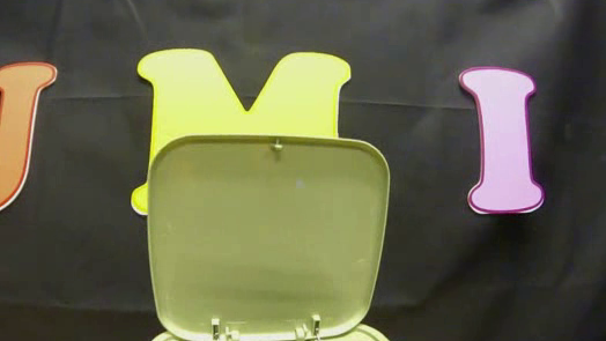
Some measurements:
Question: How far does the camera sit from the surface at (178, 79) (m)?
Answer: It's about 0.575 metres away.

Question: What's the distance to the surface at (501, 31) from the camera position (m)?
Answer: Depth: 0.590 metres.

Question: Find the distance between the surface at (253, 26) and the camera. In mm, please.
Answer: The surface at (253, 26) sits about 618 millimetres away.

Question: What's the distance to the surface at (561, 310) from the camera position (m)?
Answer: Maybe 0.605 metres.

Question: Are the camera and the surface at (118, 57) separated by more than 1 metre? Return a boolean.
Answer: False

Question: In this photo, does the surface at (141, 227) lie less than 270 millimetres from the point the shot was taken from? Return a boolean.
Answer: False

